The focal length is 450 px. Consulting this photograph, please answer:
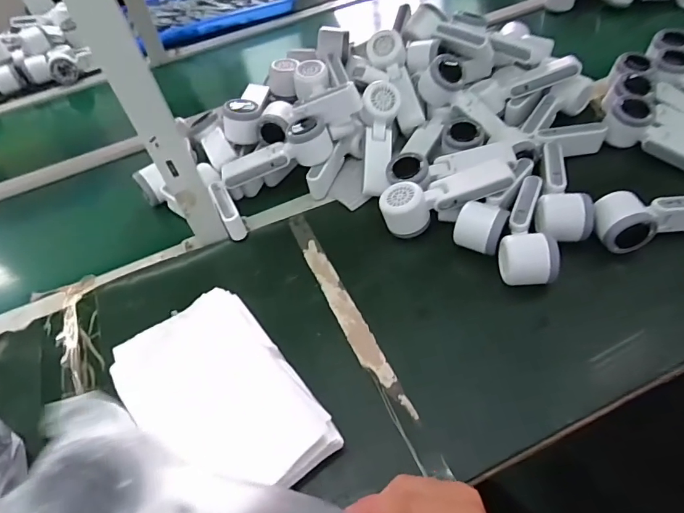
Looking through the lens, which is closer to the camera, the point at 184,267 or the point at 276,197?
the point at 184,267

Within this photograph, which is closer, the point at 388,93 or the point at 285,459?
the point at 285,459

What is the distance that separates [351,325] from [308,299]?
2.62 inches

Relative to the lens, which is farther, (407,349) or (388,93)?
(388,93)

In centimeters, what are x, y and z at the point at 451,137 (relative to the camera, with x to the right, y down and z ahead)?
(15.8, -17.1, 64.1)

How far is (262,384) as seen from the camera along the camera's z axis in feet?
1.482

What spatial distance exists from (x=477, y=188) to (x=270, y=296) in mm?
288

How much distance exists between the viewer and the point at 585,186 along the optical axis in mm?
689

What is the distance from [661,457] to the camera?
35.65 inches

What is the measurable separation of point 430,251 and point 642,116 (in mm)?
354

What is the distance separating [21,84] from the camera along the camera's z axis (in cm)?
104.4

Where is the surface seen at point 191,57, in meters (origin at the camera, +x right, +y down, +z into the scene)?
(-0.378, -0.500, 1.119)

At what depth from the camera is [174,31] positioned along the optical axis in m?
1.079

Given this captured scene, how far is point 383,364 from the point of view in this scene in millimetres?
483

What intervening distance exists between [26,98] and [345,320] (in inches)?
39.78

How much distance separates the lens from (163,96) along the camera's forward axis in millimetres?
1114

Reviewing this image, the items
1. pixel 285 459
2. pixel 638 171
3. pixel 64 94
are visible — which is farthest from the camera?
pixel 64 94

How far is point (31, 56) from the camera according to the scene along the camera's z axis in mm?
1040

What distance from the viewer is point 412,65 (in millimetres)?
716

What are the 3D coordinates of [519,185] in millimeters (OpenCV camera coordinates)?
(231, -92, 580)

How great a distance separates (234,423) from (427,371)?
214mm

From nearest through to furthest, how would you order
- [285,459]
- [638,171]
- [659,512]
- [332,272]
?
1. [285,459]
2. [332,272]
3. [638,171]
4. [659,512]

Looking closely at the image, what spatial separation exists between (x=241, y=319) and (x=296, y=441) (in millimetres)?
155
